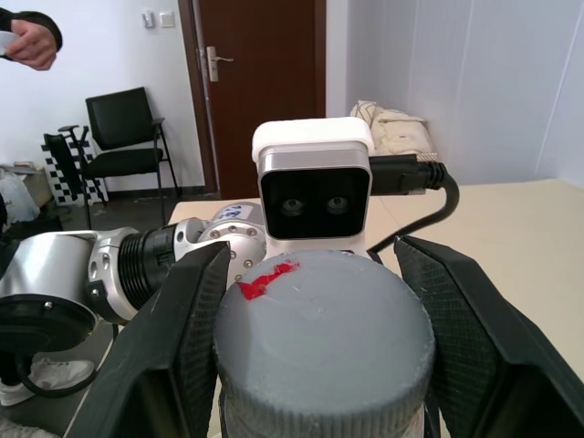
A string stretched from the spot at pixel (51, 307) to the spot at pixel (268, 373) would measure 21 cm.
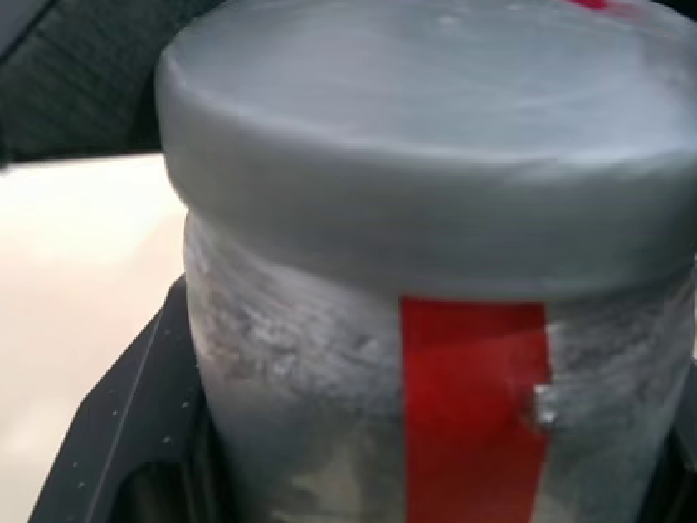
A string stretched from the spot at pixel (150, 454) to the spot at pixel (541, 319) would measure 4 cm.
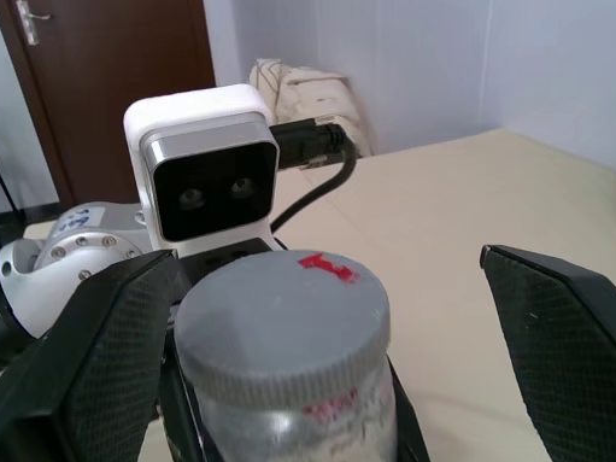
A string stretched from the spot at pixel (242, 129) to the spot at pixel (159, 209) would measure 4 cm.
